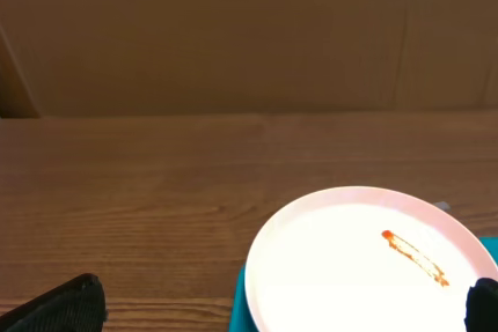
**Question:** Project the fingertip-to-white plate at (352,310) vector onto the approach axis: how long is it?
**Answer:** About 13.5cm along the axis.

**Question:** The white plate at (352,310), left of the hand or right of it?
**Answer:** The white plate at (352,310)? right.

**Question:** In the gripper's camera frame: up or down to point at the white plate at (352,310)?
**Answer:** The gripper should go down.

